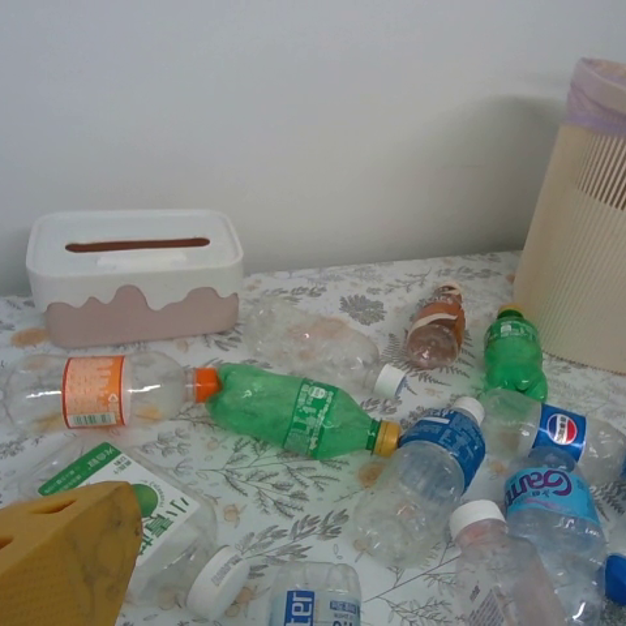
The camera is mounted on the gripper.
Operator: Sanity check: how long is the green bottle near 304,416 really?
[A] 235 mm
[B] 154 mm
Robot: [B]
